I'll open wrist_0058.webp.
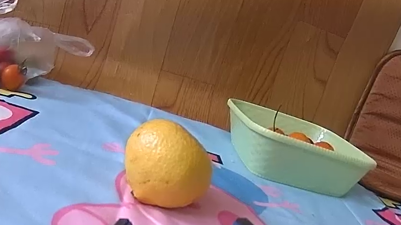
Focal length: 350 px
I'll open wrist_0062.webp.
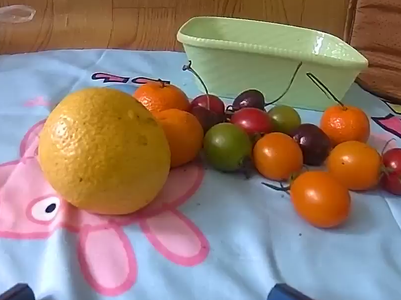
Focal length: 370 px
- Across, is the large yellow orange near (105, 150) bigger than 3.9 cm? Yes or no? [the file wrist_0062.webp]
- yes
